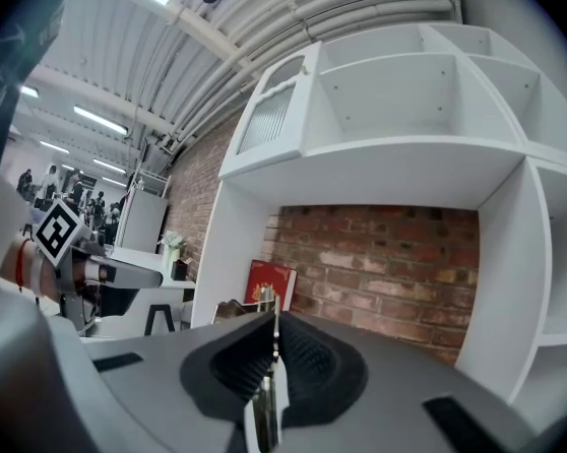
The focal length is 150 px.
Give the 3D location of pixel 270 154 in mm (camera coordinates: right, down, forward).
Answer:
(-27, -156, 316)

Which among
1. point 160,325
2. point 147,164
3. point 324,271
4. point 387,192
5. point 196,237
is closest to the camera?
point 387,192

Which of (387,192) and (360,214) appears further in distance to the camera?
(360,214)

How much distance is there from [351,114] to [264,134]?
1.086 ft

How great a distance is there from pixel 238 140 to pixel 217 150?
1178 mm

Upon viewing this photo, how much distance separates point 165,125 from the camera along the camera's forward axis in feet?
6.650

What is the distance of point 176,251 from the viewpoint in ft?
3.324

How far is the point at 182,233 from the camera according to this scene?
138.9 centimetres

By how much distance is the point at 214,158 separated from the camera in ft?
4.478

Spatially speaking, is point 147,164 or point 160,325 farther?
point 147,164

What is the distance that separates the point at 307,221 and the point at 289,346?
530 millimetres

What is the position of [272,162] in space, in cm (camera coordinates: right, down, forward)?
(-2.4, -14.4, 32.7)

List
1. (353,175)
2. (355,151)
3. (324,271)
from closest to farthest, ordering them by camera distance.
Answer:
1. (355,151)
2. (353,175)
3. (324,271)

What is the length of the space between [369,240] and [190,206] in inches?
62.00

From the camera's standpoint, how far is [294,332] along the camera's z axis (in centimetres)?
8.6

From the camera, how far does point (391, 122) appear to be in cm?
41.3

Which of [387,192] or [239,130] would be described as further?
[239,130]

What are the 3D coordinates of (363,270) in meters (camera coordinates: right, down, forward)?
(0.252, 0.137, 0.437)

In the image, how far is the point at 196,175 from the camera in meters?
1.569

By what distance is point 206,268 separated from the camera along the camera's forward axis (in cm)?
42.5

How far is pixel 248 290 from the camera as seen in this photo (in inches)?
20.15

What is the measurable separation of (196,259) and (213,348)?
1.225 metres

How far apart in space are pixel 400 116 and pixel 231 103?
1.832 meters
